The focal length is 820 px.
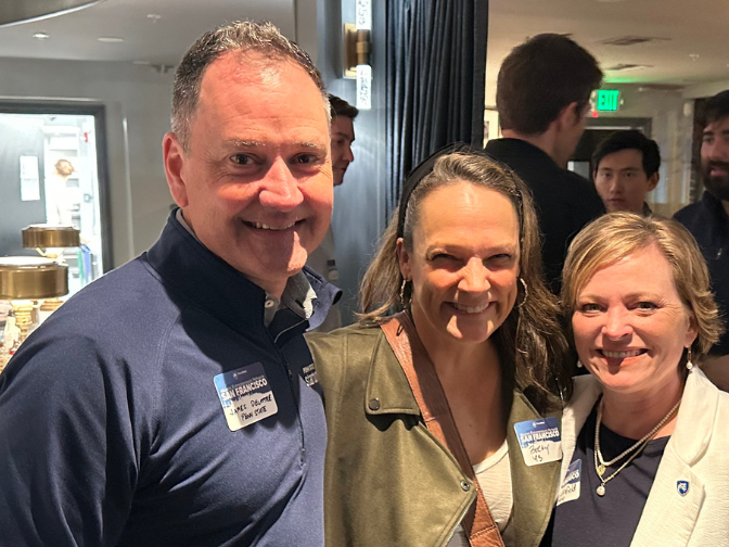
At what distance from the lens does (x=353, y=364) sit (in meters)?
1.44

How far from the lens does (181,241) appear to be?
1171 millimetres

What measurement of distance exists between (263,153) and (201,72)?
14cm

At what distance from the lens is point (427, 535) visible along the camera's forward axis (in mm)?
1311

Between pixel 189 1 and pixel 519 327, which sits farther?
pixel 189 1

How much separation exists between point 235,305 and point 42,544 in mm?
411

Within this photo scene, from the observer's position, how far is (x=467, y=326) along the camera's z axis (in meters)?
1.40

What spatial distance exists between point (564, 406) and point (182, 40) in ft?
25.1

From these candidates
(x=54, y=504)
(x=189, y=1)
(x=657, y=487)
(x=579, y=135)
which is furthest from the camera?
(x=189, y=1)

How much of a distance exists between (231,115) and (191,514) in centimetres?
53

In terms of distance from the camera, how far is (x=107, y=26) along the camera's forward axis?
25.0ft

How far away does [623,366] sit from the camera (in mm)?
1383

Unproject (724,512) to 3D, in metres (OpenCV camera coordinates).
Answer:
(0.58, 0.38, 1.27)

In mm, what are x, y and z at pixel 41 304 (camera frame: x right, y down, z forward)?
(-1326, 132, 3435)

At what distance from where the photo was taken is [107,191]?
10.4m

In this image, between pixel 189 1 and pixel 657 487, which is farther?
pixel 189 1

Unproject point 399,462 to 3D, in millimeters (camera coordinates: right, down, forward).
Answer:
(60, 319, 1359)

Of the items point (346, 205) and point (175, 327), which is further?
point (346, 205)

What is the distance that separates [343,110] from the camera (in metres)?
4.14

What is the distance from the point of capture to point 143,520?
3.44 ft

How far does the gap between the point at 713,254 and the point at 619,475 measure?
129 centimetres

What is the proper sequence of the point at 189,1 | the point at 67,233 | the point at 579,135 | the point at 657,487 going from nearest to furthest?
the point at 657,487, the point at 579,135, the point at 67,233, the point at 189,1

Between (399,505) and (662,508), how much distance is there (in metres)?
0.43
